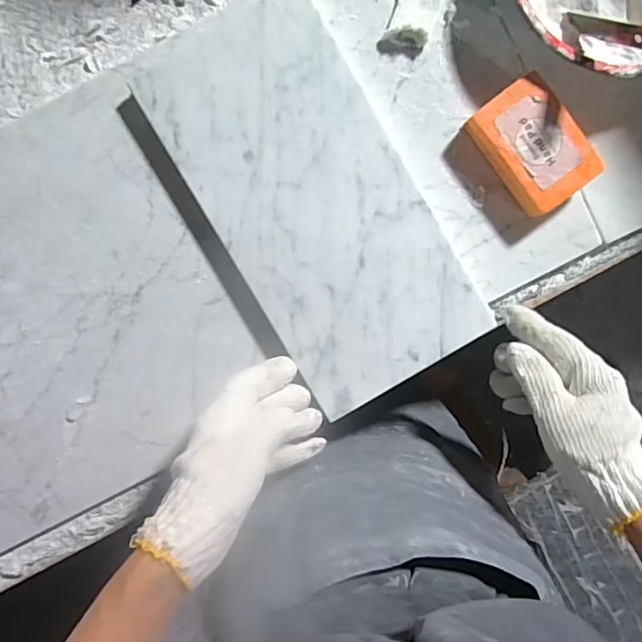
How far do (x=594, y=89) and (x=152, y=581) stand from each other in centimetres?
46.9

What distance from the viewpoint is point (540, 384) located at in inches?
14.29

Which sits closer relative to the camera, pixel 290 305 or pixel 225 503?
pixel 225 503

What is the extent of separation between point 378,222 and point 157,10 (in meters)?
0.249

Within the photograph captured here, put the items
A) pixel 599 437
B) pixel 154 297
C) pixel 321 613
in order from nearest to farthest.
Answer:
pixel 321 613 < pixel 599 437 < pixel 154 297

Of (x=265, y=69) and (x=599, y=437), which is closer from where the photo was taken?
(x=599, y=437)

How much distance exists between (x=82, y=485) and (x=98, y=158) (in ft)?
0.885

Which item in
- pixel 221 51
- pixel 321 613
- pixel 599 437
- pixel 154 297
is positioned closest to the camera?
pixel 321 613

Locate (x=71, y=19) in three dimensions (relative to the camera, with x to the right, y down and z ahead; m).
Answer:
(-0.202, -0.244, 0.409)

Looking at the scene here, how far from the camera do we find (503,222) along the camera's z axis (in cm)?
41.6

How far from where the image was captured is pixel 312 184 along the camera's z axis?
39.2 centimetres

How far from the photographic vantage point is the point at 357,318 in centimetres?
40.5

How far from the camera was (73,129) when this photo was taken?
40.6 cm

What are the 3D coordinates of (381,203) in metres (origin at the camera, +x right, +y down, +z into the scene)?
(0.047, -0.091, 0.394)

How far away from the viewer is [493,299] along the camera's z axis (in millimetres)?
421

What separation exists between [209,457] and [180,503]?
3.0 centimetres

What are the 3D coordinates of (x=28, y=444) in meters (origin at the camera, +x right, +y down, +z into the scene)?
(-0.243, 0.102, 0.439)

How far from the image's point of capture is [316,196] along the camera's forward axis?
1.288ft

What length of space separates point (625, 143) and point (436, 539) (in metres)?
0.342

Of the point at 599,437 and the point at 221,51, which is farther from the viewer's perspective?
the point at 221,51

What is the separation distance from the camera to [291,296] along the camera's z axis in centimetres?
40.1

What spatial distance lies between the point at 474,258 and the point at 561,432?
0.484ft

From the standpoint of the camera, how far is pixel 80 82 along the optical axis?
16.18 inches
